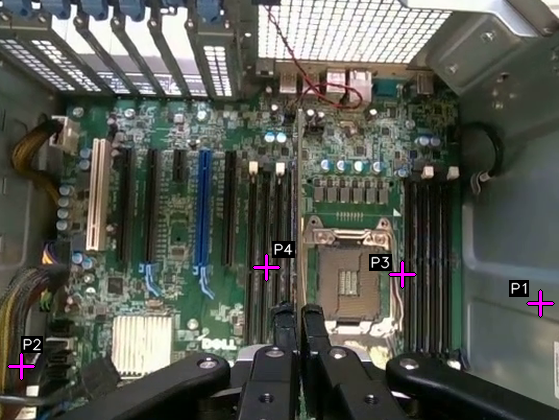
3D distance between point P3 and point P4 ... 10.7cm
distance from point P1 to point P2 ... 30.7cm
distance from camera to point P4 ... 32.0cm
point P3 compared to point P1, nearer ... point P1
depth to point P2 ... 23.8cm
